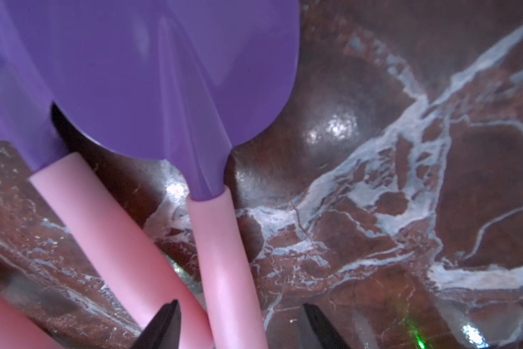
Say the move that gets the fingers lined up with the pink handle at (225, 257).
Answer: 0.2in to the left, 0.8in up
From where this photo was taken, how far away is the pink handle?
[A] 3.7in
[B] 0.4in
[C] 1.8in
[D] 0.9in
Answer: A
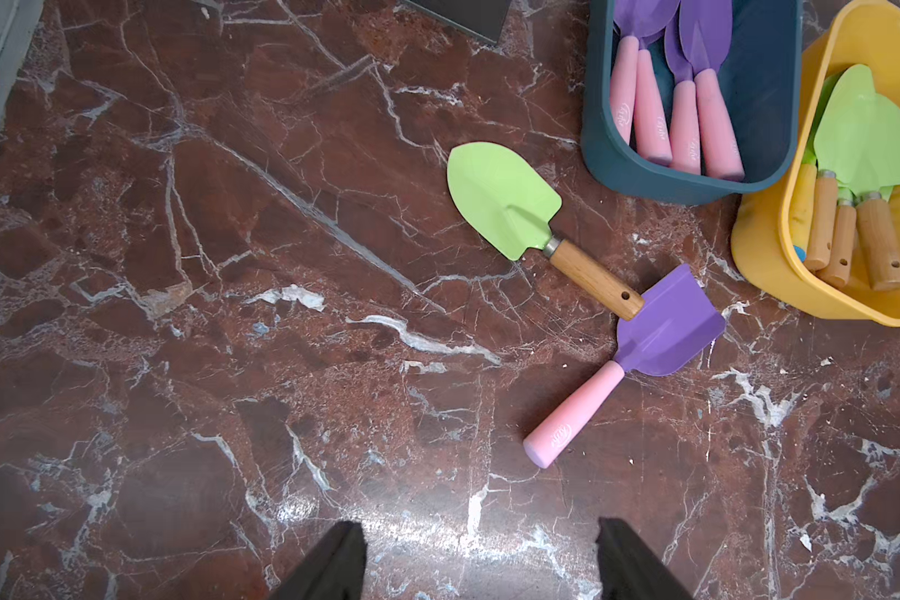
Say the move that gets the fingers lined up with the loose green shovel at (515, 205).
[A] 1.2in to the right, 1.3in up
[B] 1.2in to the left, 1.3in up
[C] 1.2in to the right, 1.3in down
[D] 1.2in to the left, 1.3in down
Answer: A
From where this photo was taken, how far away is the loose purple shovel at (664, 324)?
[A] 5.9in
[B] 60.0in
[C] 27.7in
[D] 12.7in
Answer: D
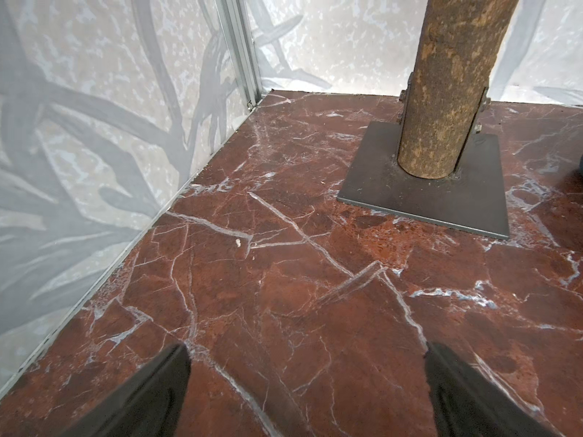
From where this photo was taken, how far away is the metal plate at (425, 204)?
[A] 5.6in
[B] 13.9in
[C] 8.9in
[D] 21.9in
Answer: C
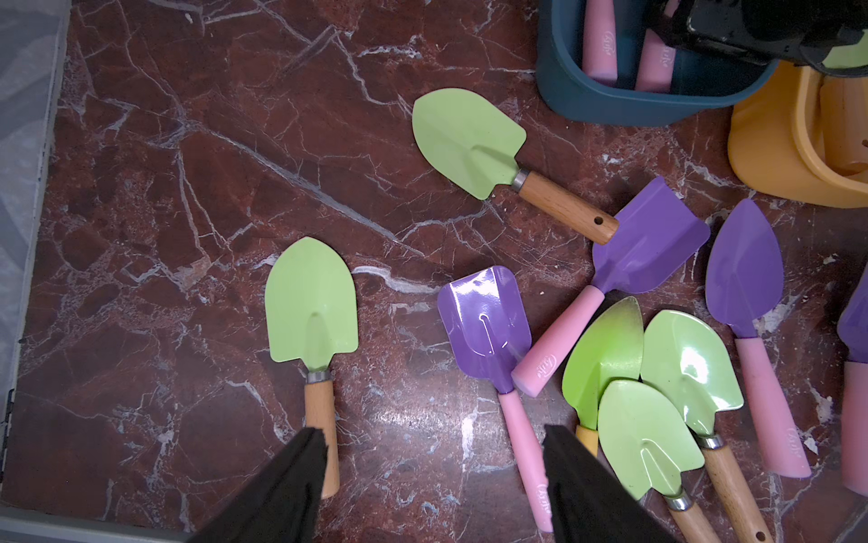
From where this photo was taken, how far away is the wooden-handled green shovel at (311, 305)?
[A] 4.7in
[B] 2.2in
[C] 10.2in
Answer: C
